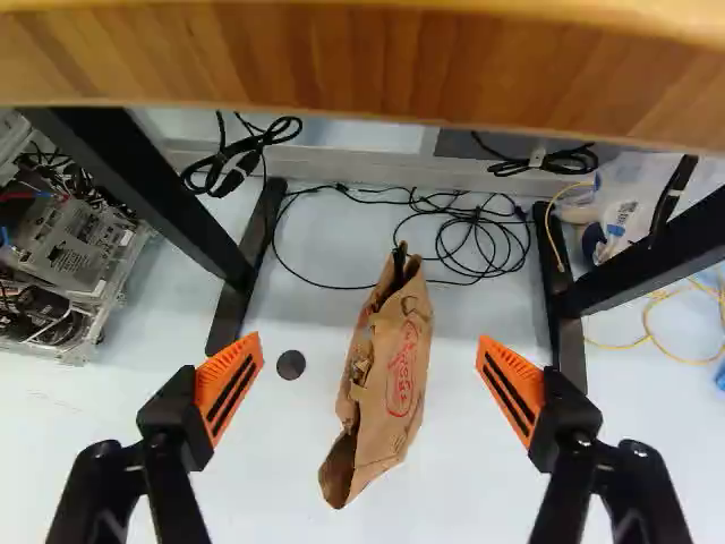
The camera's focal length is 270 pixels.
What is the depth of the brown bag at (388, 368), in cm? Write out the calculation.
Actual span: about 35.4 cm
Endpoints: (358, 493), (416, 255)
Apparent span = sqrt((416 - 358)^2 + (493 - 255)^2) = 245 px
Distance from the camera = focal length * actual span / apparent span = 270 * 35.4 / 245 = 39.0 cm
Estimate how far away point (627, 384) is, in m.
0.69
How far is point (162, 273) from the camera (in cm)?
79.8
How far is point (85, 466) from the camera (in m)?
0.09
